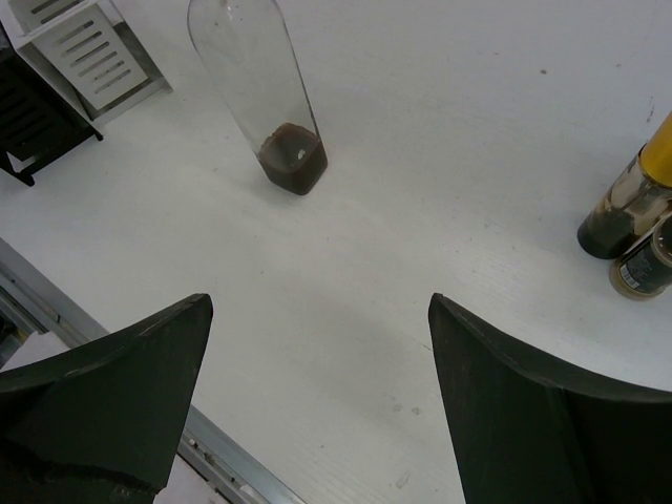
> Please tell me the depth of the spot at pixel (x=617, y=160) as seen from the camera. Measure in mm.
~386 millimeters
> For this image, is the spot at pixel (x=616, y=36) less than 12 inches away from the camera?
no
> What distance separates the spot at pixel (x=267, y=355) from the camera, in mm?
~373 millimeters
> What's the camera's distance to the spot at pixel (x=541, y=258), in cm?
~36 centimeters
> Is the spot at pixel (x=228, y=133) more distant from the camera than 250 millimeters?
yes
